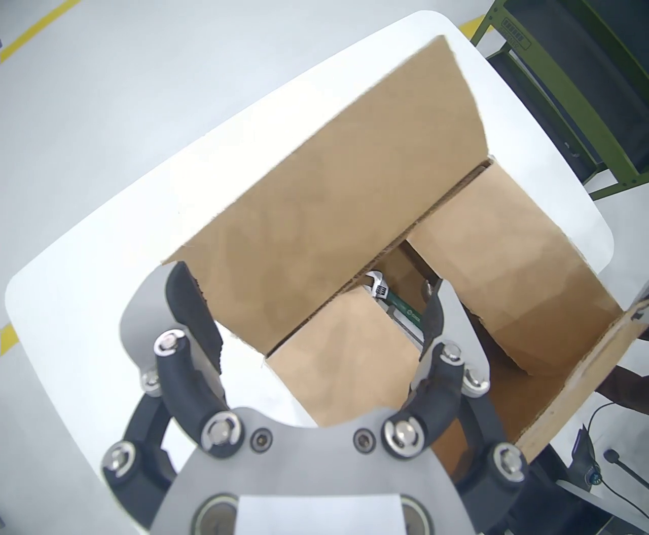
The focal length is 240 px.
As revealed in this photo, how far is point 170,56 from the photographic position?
1112 mm

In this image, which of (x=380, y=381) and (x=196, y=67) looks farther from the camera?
(x=196, y=67)

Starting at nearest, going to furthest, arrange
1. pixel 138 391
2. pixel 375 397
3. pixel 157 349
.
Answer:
pixel 157 349
pixel 375 397
pixel 138 391

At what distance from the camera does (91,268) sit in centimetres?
39.1

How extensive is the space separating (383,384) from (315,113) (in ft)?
1.424

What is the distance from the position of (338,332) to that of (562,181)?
51.5 centimetres

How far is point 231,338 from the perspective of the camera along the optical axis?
38.6 centimetres

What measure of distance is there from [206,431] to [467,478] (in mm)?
72

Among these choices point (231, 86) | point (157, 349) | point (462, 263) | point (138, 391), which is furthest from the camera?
point (231, 86)

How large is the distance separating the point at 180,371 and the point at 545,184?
23.49 inches

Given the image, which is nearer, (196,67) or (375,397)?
(375,397)

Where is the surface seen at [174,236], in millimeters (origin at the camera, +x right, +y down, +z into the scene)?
(-235, -57, 396)

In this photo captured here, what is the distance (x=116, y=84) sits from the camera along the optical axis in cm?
109.6

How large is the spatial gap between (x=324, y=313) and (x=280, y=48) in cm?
143.6

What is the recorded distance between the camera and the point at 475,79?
424 millimetres

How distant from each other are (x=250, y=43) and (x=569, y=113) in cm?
134.3

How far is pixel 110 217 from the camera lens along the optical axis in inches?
15.60

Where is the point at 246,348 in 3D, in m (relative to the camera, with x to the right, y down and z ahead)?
(-0.110, 0.124, 0.385)

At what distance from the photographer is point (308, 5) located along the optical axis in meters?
1.141

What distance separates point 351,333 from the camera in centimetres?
23.8

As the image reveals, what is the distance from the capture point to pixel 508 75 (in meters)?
0.954

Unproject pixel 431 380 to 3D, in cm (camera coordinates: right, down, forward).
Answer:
(3.8, 3.6, 7.7)

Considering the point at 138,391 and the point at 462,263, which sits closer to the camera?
the point at 462,263
